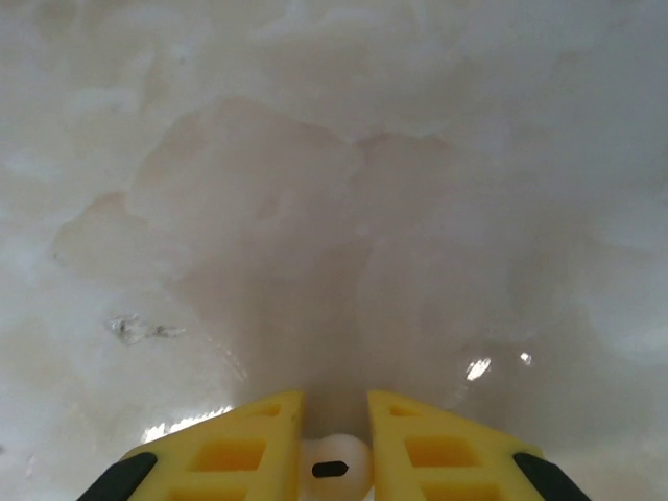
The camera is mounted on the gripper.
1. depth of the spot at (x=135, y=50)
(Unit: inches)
Roughly 3.3 in from the viewpoint.
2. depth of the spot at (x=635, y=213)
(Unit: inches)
Roughly 3.4 in from the viewpoint.
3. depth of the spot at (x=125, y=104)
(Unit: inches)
Roughly 3.3 in from the viewpoint.
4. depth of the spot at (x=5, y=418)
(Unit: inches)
Roughly 3.8 in from the viewpoint.
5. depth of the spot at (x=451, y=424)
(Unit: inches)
Roughly 2.9 in from the viewpoint.
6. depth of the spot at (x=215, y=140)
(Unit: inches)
Roughly 3.4 in from the viewpoint.
